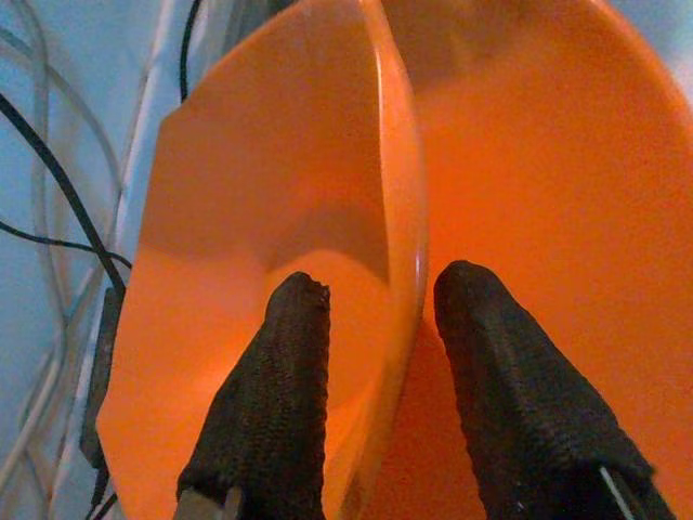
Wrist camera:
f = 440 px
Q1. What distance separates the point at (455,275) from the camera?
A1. 3.4 in

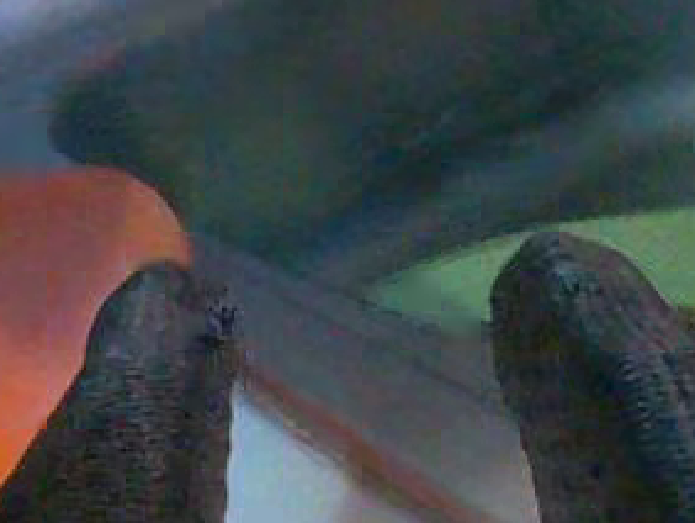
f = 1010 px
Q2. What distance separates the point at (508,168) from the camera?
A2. 22.8 in

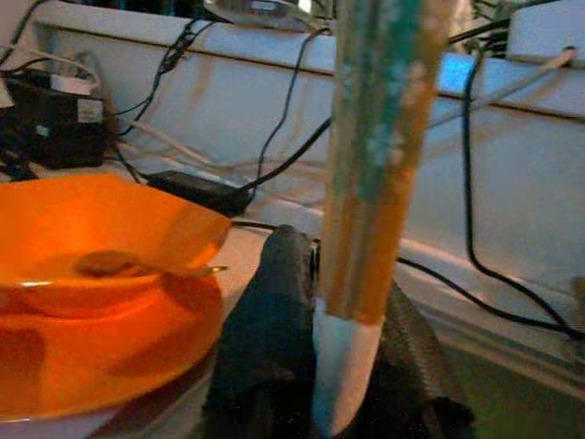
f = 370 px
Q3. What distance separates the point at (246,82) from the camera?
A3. 18.5 in

